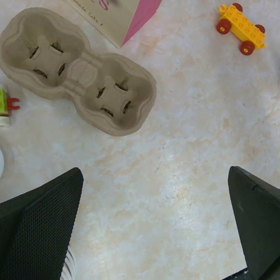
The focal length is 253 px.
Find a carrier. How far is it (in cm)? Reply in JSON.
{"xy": [76, 70], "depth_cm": 34.0}
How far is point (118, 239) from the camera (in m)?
0.416
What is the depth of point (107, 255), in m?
0.409
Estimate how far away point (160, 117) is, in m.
0.455
